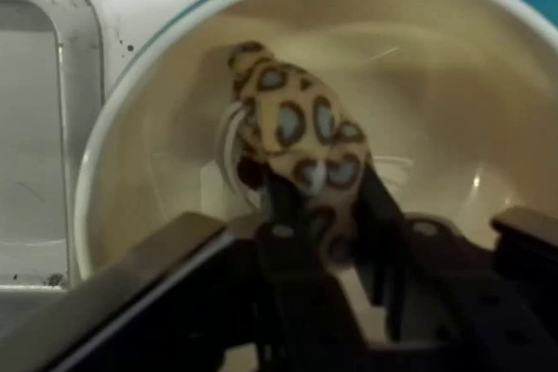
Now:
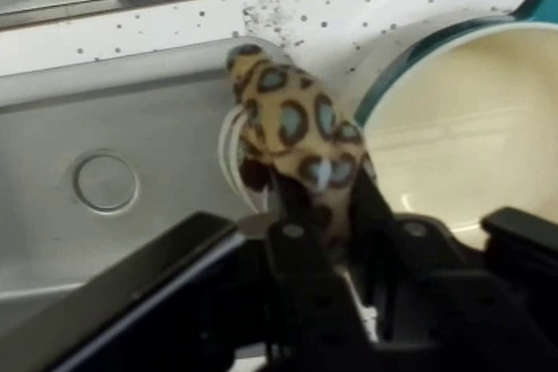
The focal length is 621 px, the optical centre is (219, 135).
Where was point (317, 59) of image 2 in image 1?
[127, 7]
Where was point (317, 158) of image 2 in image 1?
moved
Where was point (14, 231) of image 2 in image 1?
out of view
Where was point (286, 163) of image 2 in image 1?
moved
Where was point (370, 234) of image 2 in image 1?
on the gripper
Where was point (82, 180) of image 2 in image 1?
out of view
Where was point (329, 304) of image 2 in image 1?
on the gripper
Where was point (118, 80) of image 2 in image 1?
out of view
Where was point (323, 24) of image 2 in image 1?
out of view
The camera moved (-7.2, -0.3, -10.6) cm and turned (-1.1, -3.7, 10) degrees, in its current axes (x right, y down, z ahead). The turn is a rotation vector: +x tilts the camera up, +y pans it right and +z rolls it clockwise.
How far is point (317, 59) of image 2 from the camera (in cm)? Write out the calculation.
Match in image 1: (127, 7)
Lens distortion: small
Corrected for the turn = (127, 7) rotated by (1.1, 3.7, -10) degrees = (145, 10)
Disparity in x = 145 − 317 = -172 px
Pixels from centre = 145 − 219 = -74 px
Depth = (focal length × move right − pixels from centre × move ahead) / disparity = (621 × (-7.2) − (-74) × (-10.6)) / (-172) = (-4471.2 − 784.4) / (-172) = -5255.6 / (-172) = 30.6 cm
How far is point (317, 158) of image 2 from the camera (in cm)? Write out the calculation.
Match in image 1: it moved, so can't triangulate
Depth ≈ 14.9 cm
